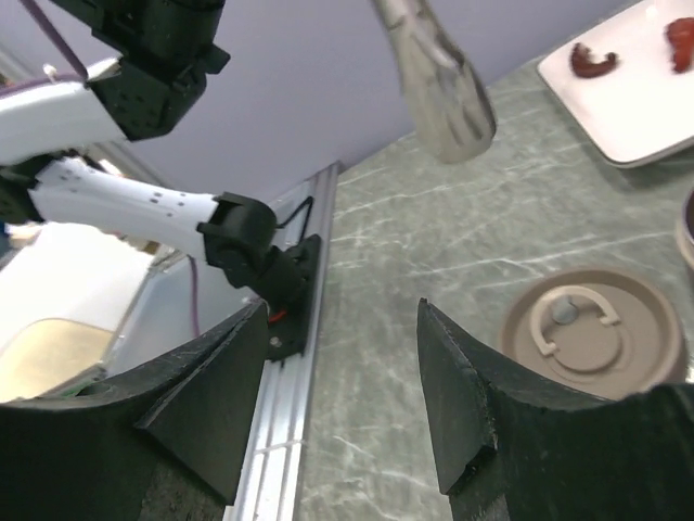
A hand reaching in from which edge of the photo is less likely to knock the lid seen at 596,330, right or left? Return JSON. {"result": "left"}
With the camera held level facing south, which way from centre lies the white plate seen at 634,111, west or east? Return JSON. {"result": "west"}
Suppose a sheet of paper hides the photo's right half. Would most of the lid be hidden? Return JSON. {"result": "yes"}
